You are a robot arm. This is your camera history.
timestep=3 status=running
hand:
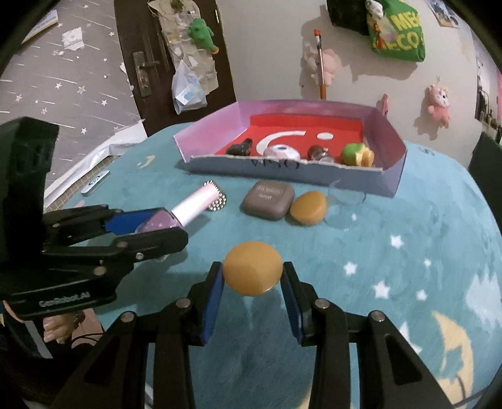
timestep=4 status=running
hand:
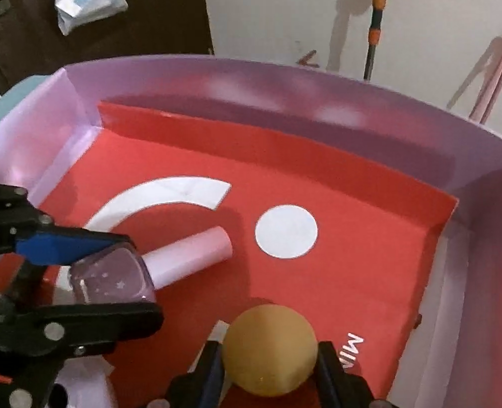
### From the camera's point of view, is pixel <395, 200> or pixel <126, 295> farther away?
pixel <395, 200>

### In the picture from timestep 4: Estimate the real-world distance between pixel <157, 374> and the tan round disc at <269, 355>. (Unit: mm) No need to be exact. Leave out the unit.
58

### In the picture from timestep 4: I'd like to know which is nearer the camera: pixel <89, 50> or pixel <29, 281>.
pixel <29, 281>

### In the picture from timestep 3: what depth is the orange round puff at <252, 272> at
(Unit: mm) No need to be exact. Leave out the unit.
112

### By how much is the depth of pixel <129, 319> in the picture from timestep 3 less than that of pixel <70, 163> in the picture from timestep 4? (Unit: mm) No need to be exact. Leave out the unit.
161

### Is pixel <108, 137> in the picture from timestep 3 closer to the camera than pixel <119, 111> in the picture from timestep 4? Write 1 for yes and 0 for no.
0

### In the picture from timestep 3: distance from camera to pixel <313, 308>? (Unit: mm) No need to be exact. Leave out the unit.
76

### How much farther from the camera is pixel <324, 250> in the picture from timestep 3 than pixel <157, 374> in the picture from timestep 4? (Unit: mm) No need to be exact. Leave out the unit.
42

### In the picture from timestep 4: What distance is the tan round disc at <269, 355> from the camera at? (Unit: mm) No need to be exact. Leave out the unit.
103

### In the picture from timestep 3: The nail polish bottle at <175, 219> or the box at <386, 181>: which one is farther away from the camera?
box

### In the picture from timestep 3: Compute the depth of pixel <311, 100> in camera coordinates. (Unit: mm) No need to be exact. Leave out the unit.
333

